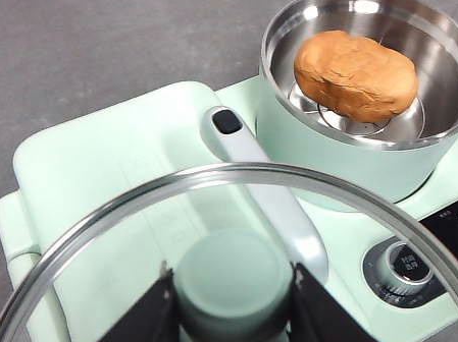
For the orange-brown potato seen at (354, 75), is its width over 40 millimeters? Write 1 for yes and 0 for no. 1
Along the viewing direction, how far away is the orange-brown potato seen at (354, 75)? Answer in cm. 33.0 centimeters
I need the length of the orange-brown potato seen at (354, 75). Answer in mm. 91 millimeters
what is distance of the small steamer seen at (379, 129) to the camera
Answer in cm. 36.6 centimeters
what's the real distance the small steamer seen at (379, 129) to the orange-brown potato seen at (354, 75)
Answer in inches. 2.3 inches
